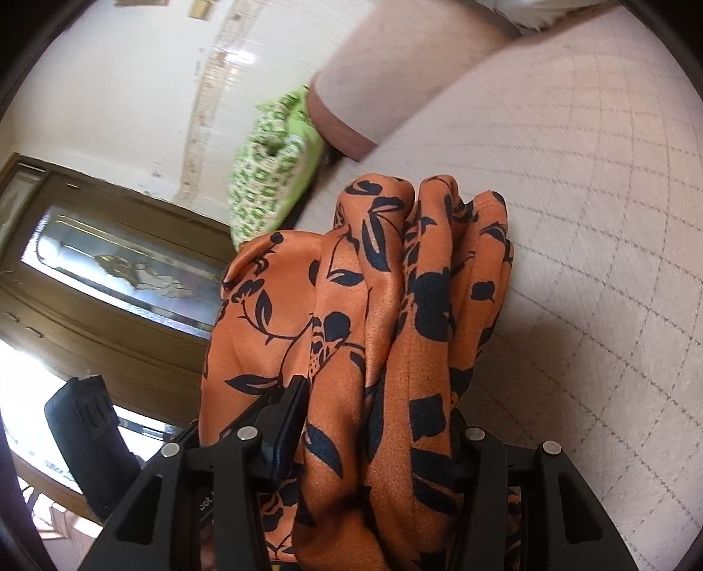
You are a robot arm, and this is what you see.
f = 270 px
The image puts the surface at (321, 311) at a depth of 9.9 centimetres.
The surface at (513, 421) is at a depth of 14.0 centimetres.
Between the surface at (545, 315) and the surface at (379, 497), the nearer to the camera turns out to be the surface at (379, 497).
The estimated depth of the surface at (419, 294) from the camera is 7.9 centimetres.
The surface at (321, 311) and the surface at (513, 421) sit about 14.1 centimetres from each other.
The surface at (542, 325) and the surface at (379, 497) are 14.9 centimetres apart.
